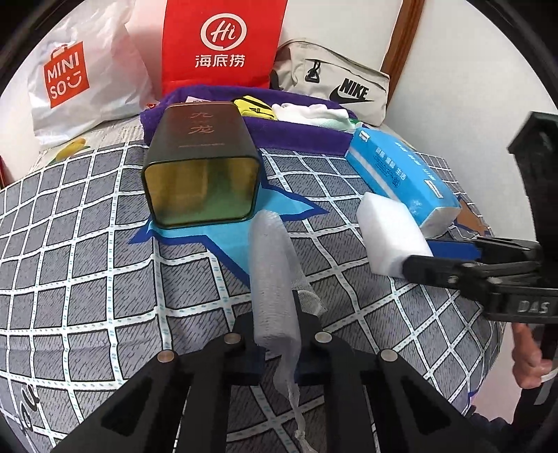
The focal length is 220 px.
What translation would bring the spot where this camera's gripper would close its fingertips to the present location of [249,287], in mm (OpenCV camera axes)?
(-17, -5, 7)

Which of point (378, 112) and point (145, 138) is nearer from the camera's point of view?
point (145, 138)

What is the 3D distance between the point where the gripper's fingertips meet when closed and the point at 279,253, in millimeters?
40

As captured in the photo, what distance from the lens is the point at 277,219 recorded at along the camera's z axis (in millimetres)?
126

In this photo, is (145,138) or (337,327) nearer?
(337,327)

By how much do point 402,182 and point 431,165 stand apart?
0.314m

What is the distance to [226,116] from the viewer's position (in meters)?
0.159

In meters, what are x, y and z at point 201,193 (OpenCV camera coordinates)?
(-0.051, -0.034, 0.139)

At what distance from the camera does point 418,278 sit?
11.6cm

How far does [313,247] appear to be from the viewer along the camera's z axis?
168 mm

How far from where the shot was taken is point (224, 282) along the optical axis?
0.135 metres

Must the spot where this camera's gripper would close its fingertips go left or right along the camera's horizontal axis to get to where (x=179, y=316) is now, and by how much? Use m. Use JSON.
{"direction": "left", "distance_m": 0.057}

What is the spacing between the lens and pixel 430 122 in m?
0.495

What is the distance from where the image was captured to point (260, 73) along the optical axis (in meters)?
0.339

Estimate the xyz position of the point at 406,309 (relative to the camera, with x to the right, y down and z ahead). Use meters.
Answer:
(0.110, 0.057, 0.149)

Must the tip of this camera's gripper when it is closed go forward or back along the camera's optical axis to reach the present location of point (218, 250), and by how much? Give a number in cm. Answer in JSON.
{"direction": "forward", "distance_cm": 2.0}

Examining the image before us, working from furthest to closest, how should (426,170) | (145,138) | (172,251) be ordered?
(426,170) → (145,138) → (172,251)

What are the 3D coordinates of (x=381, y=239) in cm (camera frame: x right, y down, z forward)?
(8.2, -0.2, 15.2)

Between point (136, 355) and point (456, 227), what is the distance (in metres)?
0.401

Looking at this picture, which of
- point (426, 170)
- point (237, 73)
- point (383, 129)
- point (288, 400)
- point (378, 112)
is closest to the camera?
point (288, 400)

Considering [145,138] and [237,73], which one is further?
[237,73]

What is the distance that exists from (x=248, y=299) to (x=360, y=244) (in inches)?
4.36

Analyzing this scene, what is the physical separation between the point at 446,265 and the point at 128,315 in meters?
0.195

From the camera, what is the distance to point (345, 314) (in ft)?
0.448

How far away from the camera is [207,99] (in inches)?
12.51

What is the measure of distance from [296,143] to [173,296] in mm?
227

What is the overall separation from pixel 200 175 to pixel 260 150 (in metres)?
0.140
